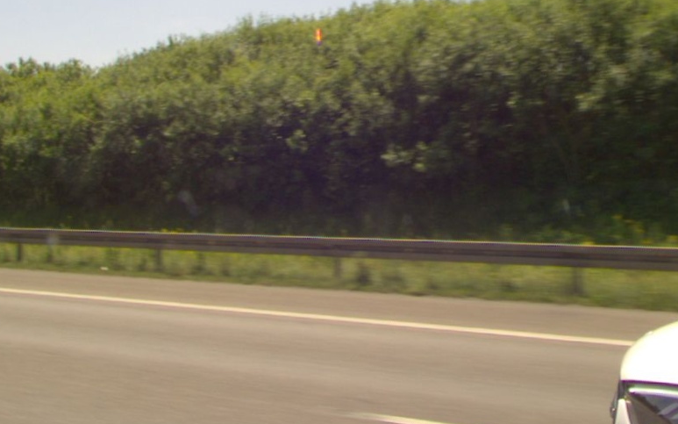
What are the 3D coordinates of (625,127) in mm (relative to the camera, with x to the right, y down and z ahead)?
(6844, -1952, 20723)

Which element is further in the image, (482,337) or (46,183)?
(46,183)

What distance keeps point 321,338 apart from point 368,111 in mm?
15883

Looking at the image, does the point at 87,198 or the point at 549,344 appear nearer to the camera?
the point at 549,344

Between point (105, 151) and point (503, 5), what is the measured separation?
13.5 m

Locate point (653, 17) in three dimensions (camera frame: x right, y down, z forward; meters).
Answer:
(7.88, -4.68, 21.64)

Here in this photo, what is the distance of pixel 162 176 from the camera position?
27.7m

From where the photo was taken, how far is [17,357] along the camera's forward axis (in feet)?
25.7

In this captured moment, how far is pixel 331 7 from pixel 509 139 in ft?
46.0

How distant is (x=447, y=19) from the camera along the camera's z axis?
26.2 m

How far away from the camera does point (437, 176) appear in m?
26.4

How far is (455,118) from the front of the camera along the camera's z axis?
22694 mm

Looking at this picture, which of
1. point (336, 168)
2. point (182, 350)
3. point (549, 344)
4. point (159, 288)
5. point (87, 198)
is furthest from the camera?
point (87, 198)

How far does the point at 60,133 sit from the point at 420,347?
23024 millimetres

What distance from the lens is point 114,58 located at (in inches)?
1366

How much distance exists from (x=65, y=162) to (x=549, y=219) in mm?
16025

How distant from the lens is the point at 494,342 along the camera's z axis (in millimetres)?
8899

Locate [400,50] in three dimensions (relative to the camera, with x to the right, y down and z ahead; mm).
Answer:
(1719, -4364, 24069)

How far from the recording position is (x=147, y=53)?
36032mm

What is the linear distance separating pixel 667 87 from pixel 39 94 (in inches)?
1035

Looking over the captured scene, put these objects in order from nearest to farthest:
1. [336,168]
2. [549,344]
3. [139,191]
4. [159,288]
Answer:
[549,344]
[159,288]
[336,168]
[139,191]

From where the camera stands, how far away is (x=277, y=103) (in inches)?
1000

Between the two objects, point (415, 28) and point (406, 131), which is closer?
point (406, 131)
